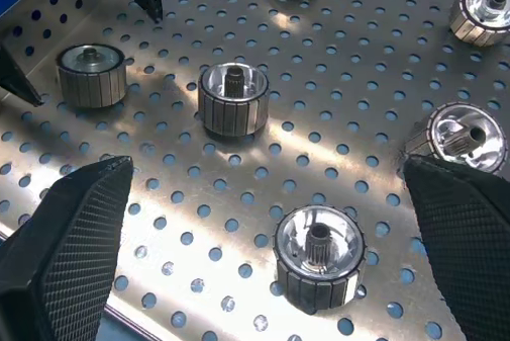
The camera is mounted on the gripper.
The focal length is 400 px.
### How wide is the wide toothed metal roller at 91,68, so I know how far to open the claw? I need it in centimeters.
Just about 3.6 cm.

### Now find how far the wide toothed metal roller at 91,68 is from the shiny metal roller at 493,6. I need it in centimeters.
Somewhere around 24.1 cm.

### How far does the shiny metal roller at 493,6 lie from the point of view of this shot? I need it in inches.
About 9.5 in from the camera.

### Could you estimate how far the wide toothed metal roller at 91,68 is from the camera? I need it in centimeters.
The depth is 22.7 cm.

